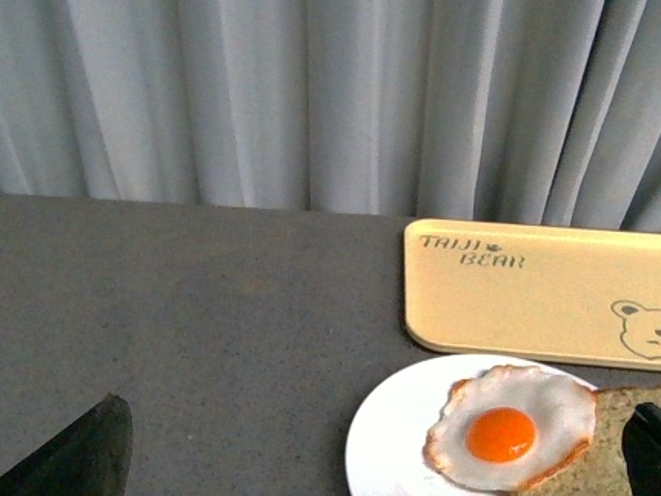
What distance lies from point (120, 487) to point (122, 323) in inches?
17.84

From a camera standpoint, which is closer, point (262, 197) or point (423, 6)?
point (423, 6)

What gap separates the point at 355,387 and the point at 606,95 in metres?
0.391

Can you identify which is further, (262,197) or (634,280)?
(262,197)

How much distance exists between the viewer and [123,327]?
0.517 meters

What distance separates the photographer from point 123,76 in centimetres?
66.9

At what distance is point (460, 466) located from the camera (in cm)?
37.3

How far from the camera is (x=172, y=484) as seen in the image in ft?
1.216

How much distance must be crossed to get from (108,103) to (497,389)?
503 mm

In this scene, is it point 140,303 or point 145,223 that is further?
point 145,223

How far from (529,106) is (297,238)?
0.920 ft

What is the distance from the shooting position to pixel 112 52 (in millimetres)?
651

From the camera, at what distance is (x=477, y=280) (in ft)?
1.949

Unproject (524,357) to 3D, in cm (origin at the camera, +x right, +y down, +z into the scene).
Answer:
(15.6, 8.8, 49.1)

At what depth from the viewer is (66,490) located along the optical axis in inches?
2.99

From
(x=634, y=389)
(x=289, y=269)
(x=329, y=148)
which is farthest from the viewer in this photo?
(x=329, y=148)

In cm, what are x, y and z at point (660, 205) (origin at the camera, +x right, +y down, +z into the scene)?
(36.0, -4.7, 67.9)

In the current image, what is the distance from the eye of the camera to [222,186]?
71.7cm

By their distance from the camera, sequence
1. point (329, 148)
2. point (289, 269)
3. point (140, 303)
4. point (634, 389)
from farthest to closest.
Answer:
1. point (329, 148)
2. point (289, 269)
3. point (140, 303)
4. point (634, 389)

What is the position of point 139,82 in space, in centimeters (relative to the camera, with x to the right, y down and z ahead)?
(-21.1, -18.2, 68.2)

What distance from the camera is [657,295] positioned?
1.892 ft

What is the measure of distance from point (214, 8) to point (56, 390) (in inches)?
15.17

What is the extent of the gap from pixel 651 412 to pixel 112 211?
707 mm
